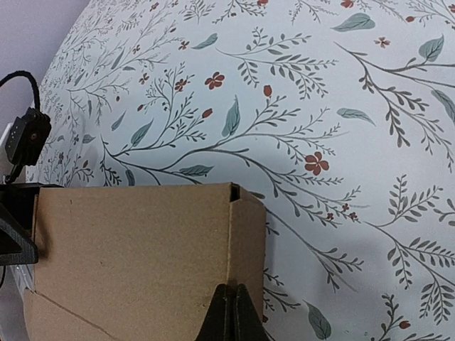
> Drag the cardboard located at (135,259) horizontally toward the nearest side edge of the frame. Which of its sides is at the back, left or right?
Right.
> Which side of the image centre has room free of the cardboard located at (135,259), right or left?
Right.
